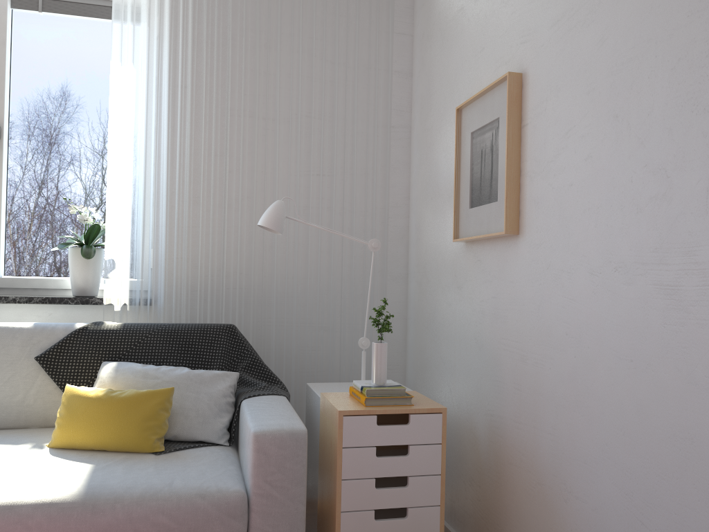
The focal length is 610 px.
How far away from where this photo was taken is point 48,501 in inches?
64.6

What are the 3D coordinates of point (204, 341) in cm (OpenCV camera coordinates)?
(-61, 26, 248)

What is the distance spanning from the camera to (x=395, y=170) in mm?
3048

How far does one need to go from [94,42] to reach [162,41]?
492 millimetres

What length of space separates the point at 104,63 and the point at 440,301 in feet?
6.49

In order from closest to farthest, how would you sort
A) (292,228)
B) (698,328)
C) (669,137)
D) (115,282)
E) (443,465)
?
(698,328) < (669,137) < (443,465) < (115,282) < (292,228)

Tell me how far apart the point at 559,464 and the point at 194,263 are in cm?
174

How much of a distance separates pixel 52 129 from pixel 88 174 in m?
0.26

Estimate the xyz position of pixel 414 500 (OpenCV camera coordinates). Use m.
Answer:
(0.19, 0.69, 1.90)

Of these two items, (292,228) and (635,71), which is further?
(292,228)

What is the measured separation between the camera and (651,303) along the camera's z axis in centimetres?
138

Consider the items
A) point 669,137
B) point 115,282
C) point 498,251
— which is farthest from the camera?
point 115,282

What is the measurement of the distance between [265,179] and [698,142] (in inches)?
75.4

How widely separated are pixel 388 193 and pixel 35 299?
5.42 ft

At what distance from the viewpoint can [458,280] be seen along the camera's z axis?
2453 millimetres

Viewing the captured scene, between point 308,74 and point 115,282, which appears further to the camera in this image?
point 308,74

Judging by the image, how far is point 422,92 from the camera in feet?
9.57

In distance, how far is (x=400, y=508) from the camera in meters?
2.12

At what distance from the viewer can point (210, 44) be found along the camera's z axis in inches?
108

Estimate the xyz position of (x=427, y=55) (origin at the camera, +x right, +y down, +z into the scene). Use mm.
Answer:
(341, -1034, 2866)

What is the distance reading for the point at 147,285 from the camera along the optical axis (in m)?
2.69

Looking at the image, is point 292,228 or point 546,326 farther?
point 292,228

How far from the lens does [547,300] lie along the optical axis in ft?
5.93
